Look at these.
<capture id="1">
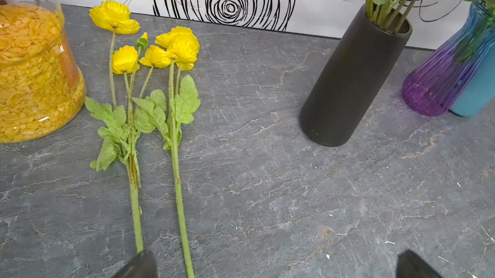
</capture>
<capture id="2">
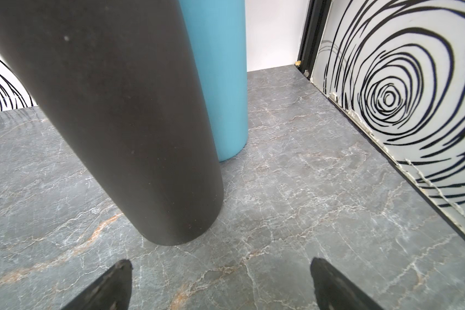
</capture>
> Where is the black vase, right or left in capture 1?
right
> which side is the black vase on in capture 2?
left
